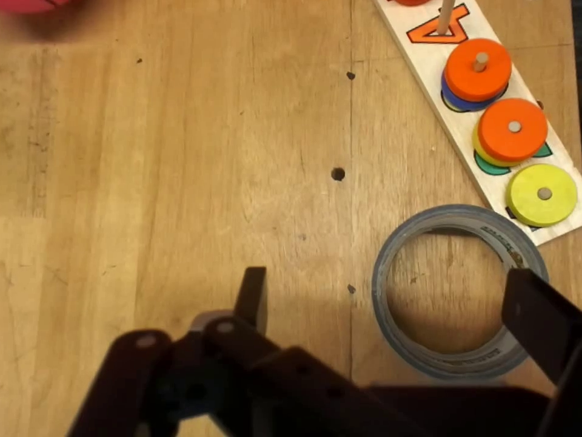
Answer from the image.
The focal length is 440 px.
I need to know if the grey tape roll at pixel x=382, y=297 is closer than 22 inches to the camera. yes
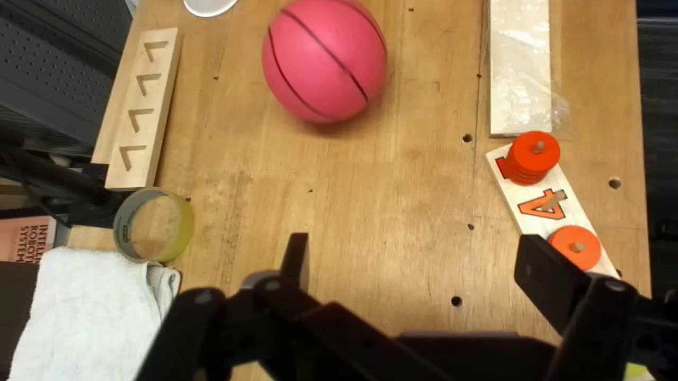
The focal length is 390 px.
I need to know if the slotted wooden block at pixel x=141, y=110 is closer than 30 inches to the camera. yes
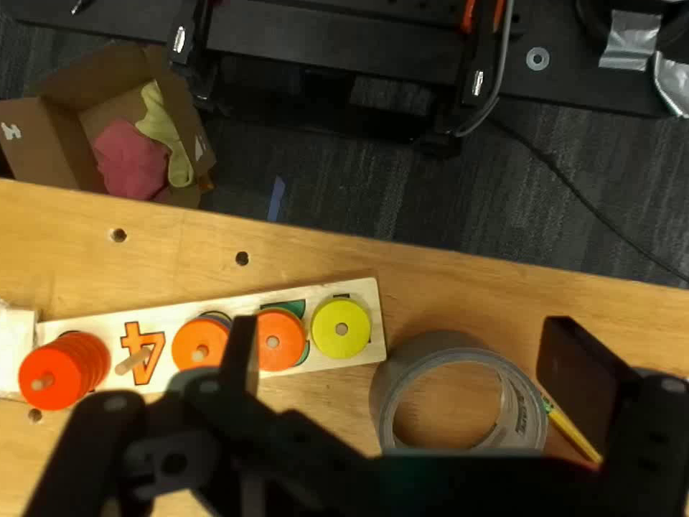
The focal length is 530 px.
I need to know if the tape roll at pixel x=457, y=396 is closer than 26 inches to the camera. yes
